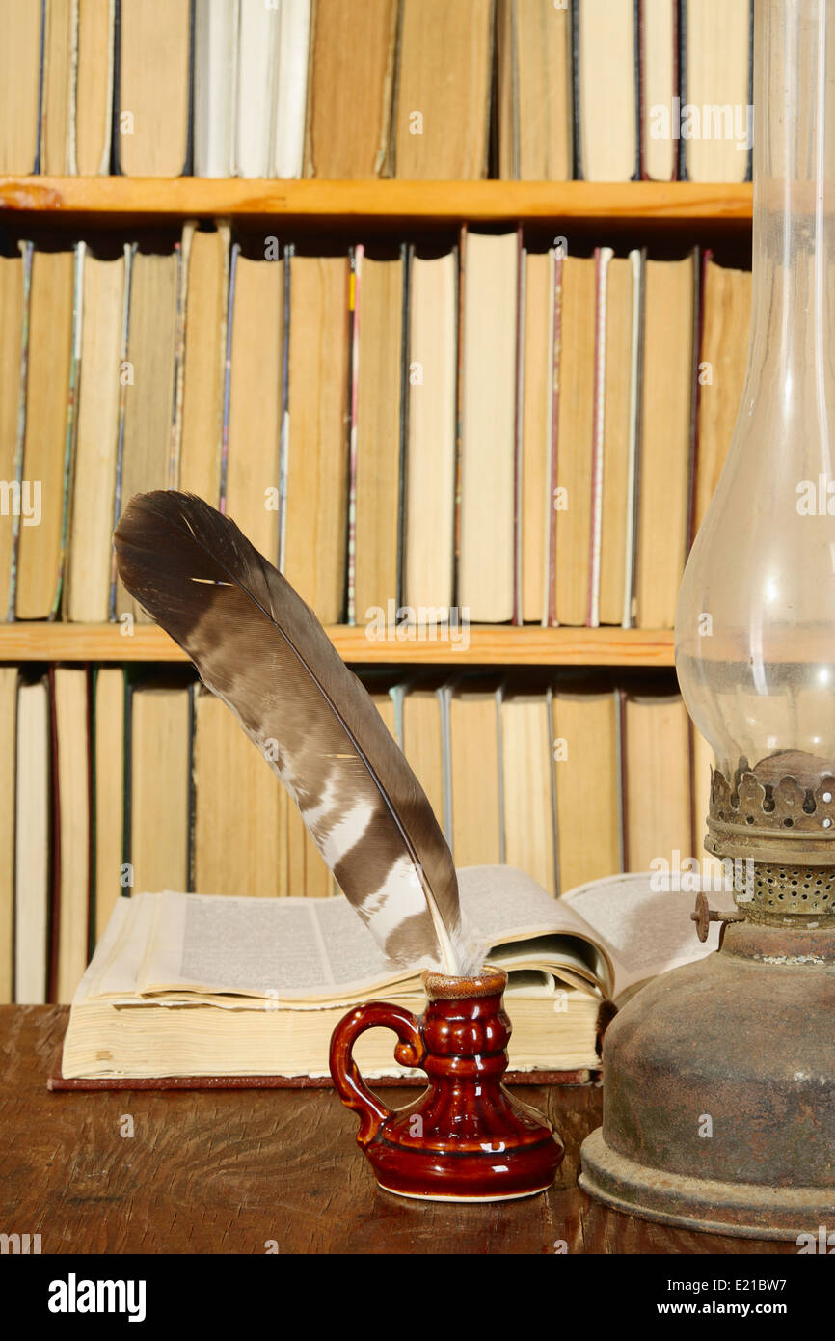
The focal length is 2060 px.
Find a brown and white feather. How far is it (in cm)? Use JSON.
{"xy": [299, 721], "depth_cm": 79.4}
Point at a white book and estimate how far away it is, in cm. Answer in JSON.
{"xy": [634, 443], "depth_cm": 118.5}
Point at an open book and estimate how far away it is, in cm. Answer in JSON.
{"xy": [336, 963], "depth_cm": 94.3}
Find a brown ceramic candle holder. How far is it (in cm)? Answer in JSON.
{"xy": [453, 1103], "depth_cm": 76.7}
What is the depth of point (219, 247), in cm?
117.3
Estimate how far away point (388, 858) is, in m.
0.795
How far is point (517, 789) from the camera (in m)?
1.190
